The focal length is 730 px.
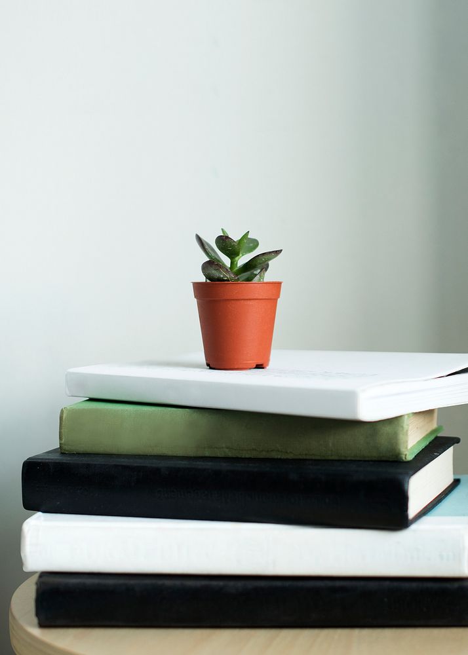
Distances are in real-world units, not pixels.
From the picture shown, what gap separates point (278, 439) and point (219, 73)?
2.14 ft

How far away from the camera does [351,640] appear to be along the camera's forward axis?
0.55m

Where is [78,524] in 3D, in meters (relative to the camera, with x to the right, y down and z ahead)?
(-0.13, 0.16, 0.60)

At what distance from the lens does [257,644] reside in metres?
0.55

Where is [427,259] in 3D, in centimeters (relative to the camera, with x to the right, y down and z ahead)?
(27, -10, 103)

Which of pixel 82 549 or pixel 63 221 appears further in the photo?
pixel 63 221

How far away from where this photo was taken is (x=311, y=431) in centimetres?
59

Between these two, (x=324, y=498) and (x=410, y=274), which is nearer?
(x=324, y=498)

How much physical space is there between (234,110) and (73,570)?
71 cm

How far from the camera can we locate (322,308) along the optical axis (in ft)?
3.51

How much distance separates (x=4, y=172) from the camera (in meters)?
0.96

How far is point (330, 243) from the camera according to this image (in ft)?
3.51

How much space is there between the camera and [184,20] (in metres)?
1.05

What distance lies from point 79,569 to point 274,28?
2.65ft

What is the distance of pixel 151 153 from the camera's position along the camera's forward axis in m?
1.05

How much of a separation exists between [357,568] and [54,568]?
0.79 feet

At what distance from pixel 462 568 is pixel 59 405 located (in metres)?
0.62

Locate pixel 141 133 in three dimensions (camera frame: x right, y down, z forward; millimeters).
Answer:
(-131, -274, 1039)

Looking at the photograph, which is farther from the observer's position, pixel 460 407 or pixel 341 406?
pixel 460 407

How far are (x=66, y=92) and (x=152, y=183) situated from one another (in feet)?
0.55

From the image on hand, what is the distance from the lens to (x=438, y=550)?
21.9 inches
